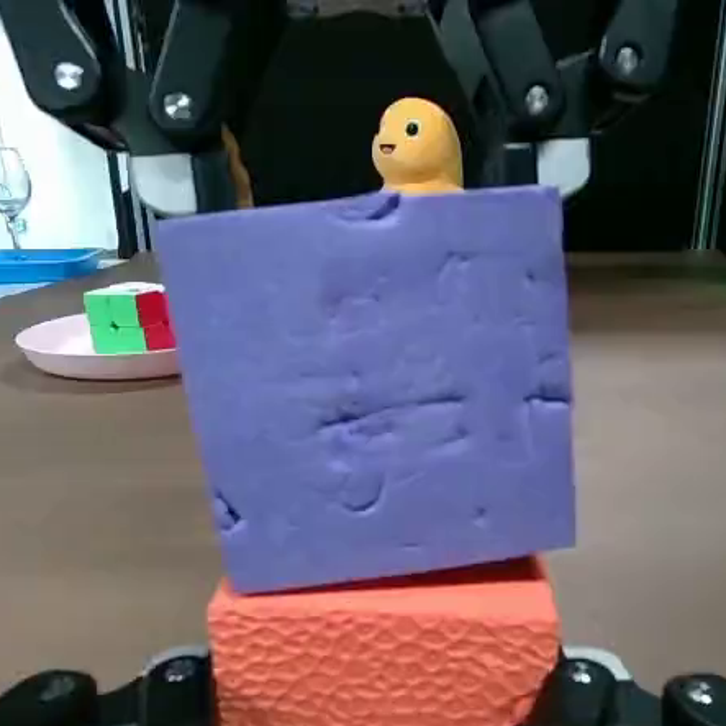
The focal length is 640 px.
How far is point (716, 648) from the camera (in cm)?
18.5
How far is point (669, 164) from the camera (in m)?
1.306
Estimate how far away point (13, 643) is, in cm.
18.6
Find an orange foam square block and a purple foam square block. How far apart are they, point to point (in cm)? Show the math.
Orange foam square block: at (384, 666), depth ≈ 9.9 cm
Purple foam square block: at (384, 428), depth ≈ 9.2 cm
Offset across the image ≈ 3.7 cm
Depth offset = 9.9 - 9.2 = 0.7 cm
Straight-line distance = √(offset across the image² + depth offset²) = √(3.7² + 0.7²) = 3.8 cm
